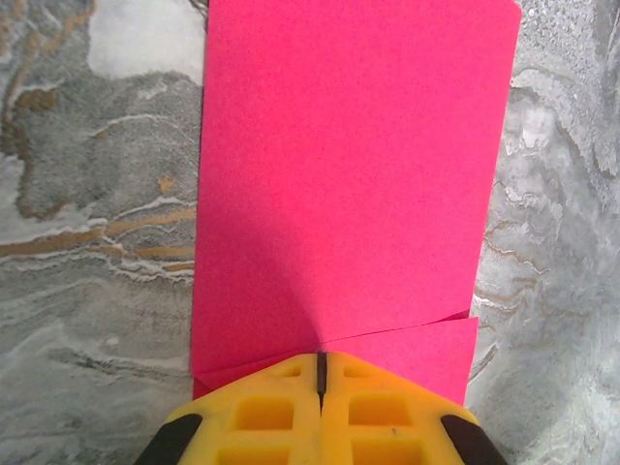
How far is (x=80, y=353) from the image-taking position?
0.205ft

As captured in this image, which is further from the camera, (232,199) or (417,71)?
(417,71)

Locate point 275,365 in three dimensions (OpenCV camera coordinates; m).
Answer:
(-0.009, 0.029, 0.082)

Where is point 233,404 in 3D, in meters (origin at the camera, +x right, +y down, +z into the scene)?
(-0.014, 0.030, 0.067)

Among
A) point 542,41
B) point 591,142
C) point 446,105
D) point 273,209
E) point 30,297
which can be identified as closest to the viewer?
point 30,297

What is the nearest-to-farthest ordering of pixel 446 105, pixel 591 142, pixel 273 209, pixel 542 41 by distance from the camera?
1. pixel 273 209
2. pixel 446 105
3. pixel 542 41
4. pixel 591 142

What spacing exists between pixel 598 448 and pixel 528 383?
169 mm

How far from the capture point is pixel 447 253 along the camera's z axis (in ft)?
0.384

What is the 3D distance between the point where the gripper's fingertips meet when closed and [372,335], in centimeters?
2.0

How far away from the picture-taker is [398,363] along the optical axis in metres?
0.112

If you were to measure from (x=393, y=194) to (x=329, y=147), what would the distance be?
0.024 metres

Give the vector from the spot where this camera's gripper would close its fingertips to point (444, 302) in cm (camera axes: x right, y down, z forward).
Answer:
(4.0, -1.3, 2.8)

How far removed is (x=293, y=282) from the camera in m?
0.086

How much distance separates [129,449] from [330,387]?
0.129ft

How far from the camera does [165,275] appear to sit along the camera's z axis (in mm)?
68

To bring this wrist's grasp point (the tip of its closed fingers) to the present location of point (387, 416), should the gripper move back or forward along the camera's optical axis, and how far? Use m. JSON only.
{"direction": "back", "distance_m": 0.021}

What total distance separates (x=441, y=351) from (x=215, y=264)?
3.34 inches

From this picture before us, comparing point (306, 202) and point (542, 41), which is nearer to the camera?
point (306, 202)

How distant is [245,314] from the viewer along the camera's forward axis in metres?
0.080

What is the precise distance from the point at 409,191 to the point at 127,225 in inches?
2.74

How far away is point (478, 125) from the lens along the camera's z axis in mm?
115

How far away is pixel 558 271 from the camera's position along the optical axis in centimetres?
17.4

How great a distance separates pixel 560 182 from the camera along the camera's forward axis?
15.9 cm

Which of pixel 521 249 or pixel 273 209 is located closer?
pixel 273 209

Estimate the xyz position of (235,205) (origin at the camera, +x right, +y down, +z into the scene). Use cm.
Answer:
(-1.5, -0.5, 7.4)

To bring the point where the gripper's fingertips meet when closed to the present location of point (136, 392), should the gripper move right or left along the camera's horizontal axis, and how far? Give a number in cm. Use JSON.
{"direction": "left", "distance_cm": 3.4}

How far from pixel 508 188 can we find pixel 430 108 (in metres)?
0.053
